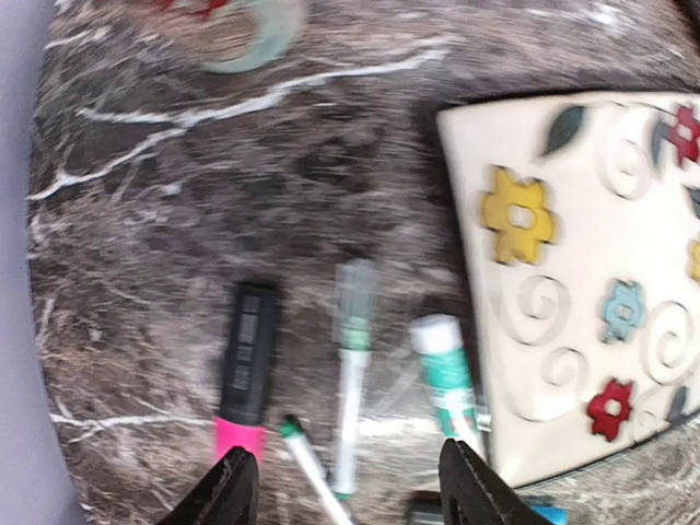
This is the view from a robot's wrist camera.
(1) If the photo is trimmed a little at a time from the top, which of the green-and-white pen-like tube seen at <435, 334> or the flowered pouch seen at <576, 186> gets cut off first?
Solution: the flowered pouch
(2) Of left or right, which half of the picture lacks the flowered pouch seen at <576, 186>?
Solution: left
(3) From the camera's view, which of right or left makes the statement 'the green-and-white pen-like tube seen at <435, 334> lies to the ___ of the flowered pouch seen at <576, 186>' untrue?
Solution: right
